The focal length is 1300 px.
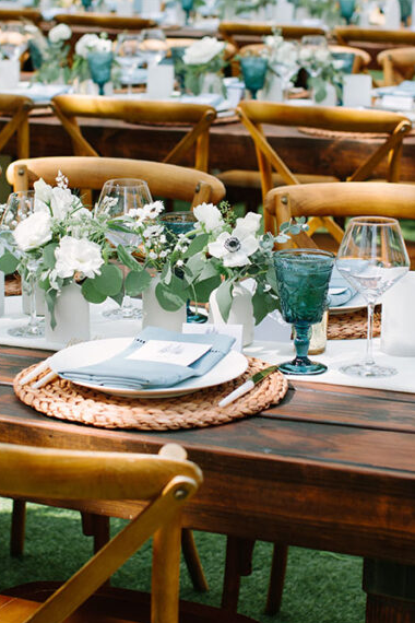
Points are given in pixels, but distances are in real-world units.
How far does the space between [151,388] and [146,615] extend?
36 cm

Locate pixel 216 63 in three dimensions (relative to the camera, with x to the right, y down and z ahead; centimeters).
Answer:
(3, -87, 457)

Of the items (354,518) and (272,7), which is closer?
(354,518)

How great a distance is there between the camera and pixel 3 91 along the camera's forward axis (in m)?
4.76

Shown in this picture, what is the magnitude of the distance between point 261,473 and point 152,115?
252 cm

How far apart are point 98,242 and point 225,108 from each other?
2.30 m

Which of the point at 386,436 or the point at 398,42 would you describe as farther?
the point at 398,42

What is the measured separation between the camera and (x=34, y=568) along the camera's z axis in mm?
3042

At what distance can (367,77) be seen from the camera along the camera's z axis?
4.46 meters

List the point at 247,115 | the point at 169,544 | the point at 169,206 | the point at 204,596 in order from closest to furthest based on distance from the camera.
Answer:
the point at 169,544 < the point at 204,596 < the point at 247,115 < the point at 169,206

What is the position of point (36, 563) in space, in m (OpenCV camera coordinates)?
(-0.40, 0.58, 3.07)

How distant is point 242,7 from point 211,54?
2.92 m

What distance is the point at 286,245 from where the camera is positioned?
2876mm

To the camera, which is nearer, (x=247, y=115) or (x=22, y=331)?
(x=22, y=331)

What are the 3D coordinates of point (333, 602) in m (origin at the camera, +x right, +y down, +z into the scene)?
(0.28, 0.64, 2.92)

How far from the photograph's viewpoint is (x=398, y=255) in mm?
2087

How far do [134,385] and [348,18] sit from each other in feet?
19.0

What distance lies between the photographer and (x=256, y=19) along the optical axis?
7438 millimetres

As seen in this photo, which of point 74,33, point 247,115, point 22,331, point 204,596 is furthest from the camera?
point 74,33

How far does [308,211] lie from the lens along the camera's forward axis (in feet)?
9.38

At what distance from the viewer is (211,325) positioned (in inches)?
87.5

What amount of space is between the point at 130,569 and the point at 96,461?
170 centimetres

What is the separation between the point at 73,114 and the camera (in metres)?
4.13
